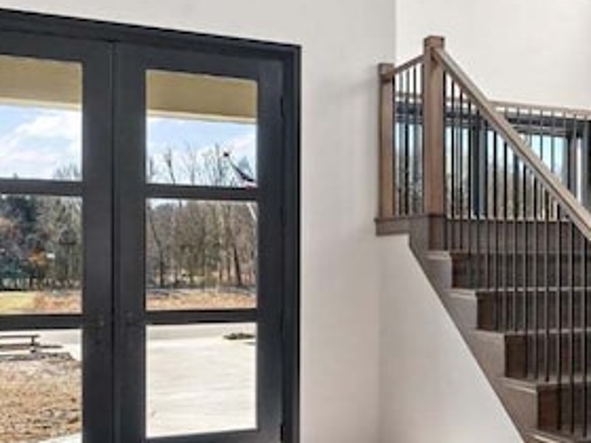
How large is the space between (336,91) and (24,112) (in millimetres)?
1645

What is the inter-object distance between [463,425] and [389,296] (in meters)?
1.06

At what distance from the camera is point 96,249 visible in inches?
174

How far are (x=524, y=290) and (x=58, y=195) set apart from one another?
238 cm

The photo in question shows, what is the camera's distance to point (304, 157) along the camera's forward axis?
4.74 meters

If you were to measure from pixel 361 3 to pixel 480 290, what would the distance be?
6.60 feet

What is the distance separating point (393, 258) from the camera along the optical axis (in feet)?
15.3

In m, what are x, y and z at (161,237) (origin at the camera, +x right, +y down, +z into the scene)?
(-0.69, 0.09, 4.54)

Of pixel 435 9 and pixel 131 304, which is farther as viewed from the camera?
pixel 435 9

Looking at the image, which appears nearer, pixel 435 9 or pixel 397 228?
pixel 397 228

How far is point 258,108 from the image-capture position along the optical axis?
4.74 m

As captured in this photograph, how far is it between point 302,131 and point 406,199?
70 centimetres

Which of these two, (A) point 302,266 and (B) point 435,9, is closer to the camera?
(A) point 302,266

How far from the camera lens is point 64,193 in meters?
4.40

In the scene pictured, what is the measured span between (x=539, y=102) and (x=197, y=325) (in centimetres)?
344

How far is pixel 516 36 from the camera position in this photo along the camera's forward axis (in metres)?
6.40

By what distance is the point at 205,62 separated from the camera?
4675 mm

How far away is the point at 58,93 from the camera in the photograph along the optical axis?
14.6 ft

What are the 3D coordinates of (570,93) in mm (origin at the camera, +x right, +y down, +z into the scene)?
(2246, -1048, 6545)

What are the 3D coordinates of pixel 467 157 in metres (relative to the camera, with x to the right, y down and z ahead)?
(0.92, -0.34, 4.32)

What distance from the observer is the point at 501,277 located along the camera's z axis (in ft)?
12.5
